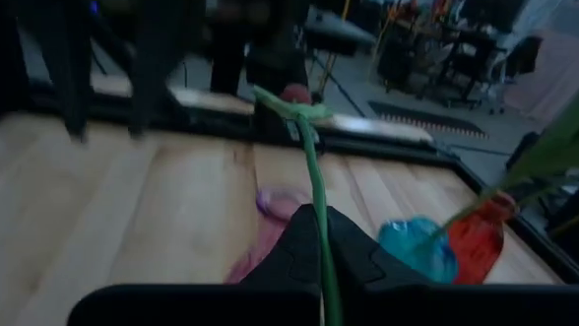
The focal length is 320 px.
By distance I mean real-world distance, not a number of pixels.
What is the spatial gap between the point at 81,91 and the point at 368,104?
137.95 inches

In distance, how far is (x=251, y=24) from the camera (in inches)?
8.46

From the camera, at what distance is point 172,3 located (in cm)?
15.1

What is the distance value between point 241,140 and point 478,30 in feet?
14.68

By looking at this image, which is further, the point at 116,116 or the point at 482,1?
the point at 482,1

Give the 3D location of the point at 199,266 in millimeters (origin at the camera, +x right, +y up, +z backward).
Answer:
(-84, -96, -295)

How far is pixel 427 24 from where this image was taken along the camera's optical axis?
4.47m

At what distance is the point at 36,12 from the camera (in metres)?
0.14

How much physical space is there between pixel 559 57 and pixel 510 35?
852 mm

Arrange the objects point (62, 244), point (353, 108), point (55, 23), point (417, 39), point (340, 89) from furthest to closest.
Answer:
1. point (417, 39)
2. point (340, 89)
3. point (353, 108)
4. point (62, 244)
5. point (55, 23)

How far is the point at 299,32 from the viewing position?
17.97 inches

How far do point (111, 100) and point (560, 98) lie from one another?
545.6cm

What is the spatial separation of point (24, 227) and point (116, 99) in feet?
0.85

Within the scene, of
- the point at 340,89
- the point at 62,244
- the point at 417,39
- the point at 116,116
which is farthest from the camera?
the point at 417,39

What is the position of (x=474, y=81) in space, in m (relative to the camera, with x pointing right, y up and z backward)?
(2.501, 1.107, -4.306)

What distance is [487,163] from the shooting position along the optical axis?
286.6 cm

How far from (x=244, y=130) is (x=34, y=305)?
33.9 cm

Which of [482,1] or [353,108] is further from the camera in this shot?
[482,1]

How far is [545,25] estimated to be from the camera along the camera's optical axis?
4238mm

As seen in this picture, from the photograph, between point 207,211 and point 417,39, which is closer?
point 207,211

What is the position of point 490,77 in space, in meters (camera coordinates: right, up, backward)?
(2.708, 1.152, -4.270)

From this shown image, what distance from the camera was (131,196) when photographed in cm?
35.1

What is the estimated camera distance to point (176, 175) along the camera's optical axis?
40.0 cm
